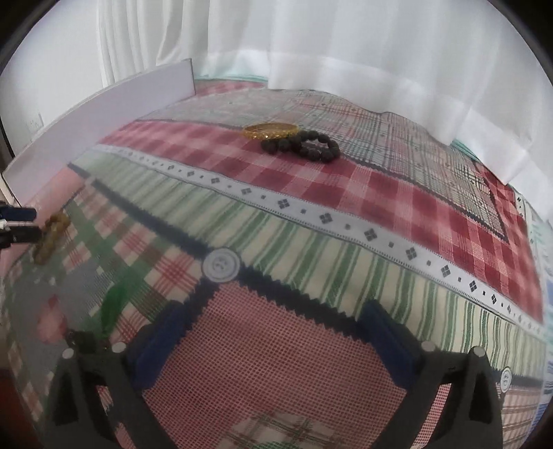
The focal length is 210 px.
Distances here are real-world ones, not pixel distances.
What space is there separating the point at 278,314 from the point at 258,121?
0.252 meters

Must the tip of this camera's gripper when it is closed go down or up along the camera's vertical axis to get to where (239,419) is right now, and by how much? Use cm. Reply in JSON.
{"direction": "down", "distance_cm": 4.8}

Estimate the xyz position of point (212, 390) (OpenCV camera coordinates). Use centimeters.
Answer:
(-2.9, 7.4, 8.0)

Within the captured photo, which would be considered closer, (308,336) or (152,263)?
(308,336)

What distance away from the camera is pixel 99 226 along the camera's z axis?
0.147 meters

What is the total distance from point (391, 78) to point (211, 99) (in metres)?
0.344

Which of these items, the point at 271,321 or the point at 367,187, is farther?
the point at 367,187

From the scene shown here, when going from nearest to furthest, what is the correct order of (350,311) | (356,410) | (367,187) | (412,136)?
(356,410) < (350,311) < (367,187) < (412,136)

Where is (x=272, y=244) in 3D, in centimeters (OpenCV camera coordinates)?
(0.0, 0.4, 13.3)

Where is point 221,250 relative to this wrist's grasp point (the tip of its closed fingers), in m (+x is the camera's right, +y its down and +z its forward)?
(-0.033, -0.029, 0.001)

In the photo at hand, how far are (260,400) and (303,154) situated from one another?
20.1 centimetres

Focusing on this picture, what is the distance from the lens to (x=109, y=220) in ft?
0.492

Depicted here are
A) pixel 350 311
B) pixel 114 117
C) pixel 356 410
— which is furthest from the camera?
pixel 114 117

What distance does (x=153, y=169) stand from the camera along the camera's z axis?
0.195 m

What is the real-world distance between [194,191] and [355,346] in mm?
162

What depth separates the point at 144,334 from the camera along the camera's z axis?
7.0 centimetres

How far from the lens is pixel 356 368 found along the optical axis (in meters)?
0.085

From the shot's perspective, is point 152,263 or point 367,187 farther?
point 367,187

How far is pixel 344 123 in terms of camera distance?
0.854ft

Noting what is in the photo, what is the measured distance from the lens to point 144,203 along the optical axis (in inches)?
6.31

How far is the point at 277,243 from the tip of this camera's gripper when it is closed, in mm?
34

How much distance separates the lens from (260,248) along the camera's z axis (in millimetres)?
131

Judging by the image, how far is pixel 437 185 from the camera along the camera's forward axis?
0.587 ft

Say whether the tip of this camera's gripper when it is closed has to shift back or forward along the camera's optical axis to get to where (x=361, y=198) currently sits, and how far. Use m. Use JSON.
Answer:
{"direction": "forward", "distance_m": 0.031}

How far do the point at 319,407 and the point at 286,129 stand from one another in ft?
0.884

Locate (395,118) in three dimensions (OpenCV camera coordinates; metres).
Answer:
(0.229, -0.223, 0.300)

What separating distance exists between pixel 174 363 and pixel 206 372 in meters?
0.018
